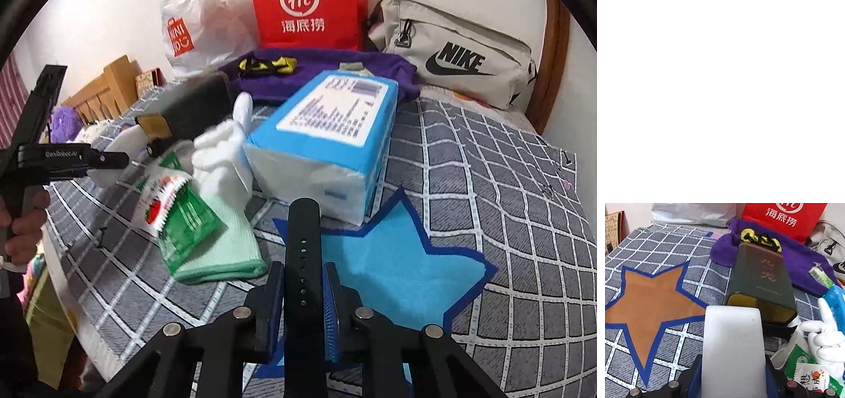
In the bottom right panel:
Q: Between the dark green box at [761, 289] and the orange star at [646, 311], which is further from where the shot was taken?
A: Probably the orange star.
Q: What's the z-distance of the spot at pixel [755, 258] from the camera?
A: 175 millimeters.
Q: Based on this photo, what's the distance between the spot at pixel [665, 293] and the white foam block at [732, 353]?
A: About 133 millimeters, straight-line.
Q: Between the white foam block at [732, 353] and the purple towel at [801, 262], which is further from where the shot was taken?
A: The purple towel is the farther one.
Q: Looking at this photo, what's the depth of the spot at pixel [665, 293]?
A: The spot at pixel [665, 293] sits about 180 millimeters away.
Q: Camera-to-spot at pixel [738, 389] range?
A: Estimated at 84 millimeters.
